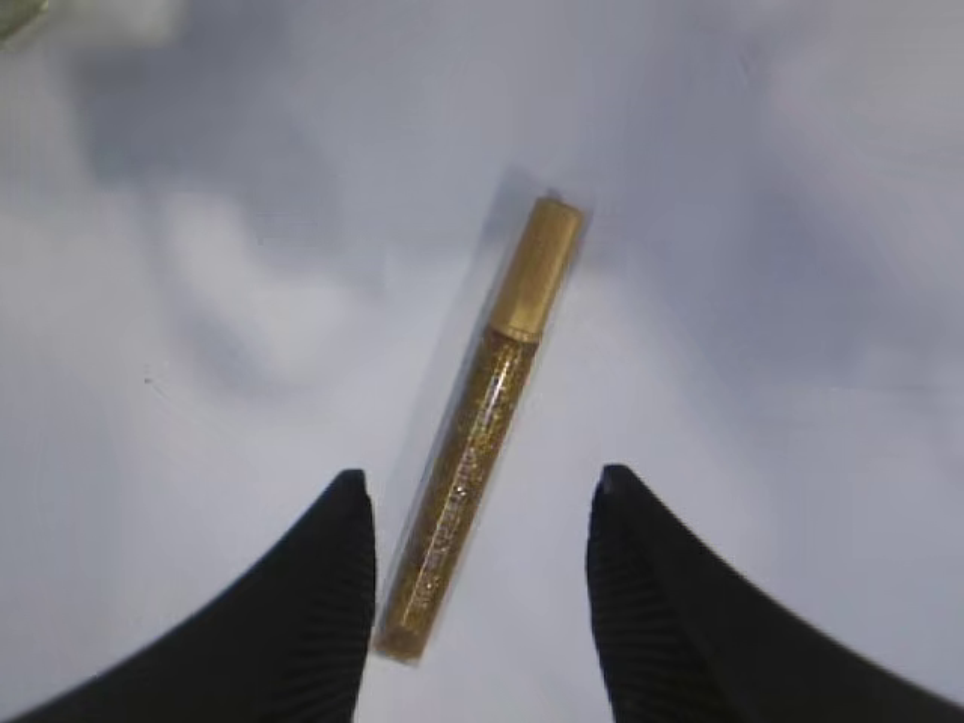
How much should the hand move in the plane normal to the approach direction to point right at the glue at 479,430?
0.1 cm right; 2.3 cm down
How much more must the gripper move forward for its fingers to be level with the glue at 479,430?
5.5 cm
